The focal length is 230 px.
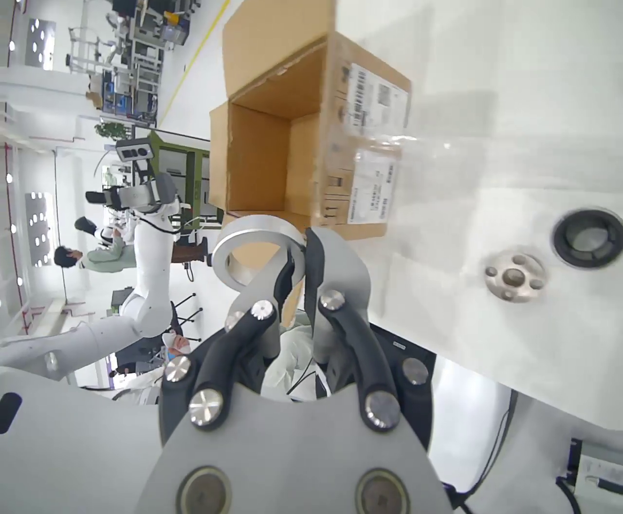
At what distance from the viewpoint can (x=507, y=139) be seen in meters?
0.246

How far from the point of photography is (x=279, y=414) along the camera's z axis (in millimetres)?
56

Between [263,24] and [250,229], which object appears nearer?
[250,229]

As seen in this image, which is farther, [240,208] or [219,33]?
[219,33]

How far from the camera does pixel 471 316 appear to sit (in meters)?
0.294

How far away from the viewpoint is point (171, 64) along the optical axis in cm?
425.0

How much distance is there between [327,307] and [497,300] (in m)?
0.301

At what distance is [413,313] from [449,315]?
5.6 centimetres

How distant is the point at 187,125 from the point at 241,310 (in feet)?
14.163

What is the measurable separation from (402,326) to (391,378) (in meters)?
0.359

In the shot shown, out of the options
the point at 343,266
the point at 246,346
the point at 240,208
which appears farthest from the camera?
the point at 240,208

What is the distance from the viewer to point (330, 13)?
22.1 cm

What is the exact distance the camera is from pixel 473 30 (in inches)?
9.98

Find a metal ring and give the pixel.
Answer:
(258, 228)

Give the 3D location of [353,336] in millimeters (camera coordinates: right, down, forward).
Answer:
(17, 29, 74)

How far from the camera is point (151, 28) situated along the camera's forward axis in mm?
3526

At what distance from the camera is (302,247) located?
12.0 centimetres

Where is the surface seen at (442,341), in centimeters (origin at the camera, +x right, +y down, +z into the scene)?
(20.6, 13.7, 32.6)
